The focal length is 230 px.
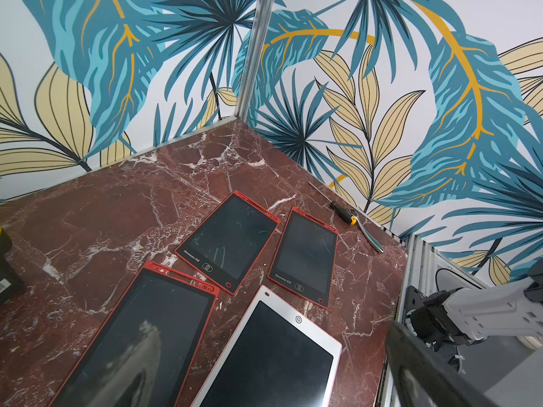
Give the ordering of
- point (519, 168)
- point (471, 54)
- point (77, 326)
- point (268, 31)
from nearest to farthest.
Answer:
point (77, 326) < point (471, 54) < point (519, 168) < point (268, 31)

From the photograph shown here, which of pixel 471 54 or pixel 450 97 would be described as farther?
pixel 450 97

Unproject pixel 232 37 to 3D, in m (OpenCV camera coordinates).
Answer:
(-0.112, -0.454, 0.663)

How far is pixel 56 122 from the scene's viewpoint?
419 millimetres

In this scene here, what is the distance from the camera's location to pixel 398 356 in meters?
0.085

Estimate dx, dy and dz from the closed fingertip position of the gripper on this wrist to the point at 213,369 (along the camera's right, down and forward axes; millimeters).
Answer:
(-90, 190, 257)

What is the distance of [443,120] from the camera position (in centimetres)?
56.8

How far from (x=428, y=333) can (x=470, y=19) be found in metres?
0.618

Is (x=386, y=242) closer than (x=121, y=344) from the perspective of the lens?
No

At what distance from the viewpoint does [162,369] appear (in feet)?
1.092

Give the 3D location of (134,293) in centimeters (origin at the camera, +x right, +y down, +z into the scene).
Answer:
(-22.8, 14.1, 38.2)

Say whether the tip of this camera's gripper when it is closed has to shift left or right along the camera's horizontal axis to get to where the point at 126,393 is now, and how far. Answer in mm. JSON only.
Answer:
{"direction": "left", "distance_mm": 48}

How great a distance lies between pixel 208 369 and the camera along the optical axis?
0.353 metres

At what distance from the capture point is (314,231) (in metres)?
0.605

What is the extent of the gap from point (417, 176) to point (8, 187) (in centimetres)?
93.4

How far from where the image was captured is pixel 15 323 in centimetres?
31.5

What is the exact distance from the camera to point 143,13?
1.442ft

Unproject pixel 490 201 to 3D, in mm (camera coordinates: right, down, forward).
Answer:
(575, -6, 593)

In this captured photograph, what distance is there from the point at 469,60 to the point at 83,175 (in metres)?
0.888

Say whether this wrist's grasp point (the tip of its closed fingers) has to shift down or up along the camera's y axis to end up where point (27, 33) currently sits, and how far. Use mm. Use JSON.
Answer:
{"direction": "up", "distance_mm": 282}

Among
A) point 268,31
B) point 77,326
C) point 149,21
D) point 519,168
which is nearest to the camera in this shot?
point 77,326

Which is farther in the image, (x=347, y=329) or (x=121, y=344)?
(x=347, y=329)

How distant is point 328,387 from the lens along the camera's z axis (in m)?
0.389

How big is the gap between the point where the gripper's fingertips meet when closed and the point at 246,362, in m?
0.340

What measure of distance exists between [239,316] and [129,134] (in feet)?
1.558

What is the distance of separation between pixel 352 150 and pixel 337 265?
1.167 ft

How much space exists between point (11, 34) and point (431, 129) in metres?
0.829
